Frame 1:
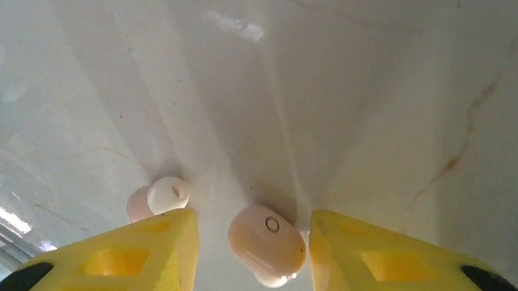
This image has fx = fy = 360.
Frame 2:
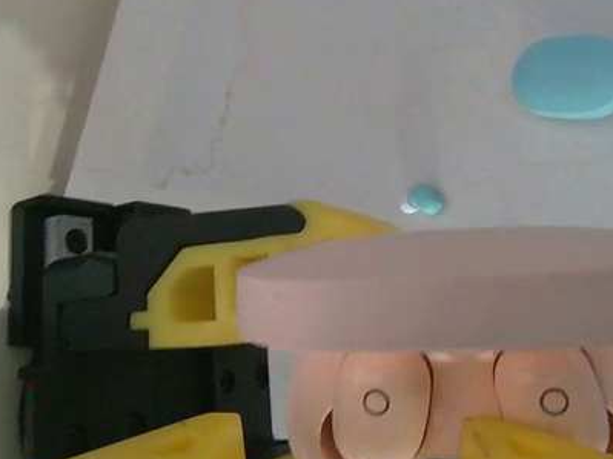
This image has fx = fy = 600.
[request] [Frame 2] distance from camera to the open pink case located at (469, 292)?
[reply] 62 millimeters
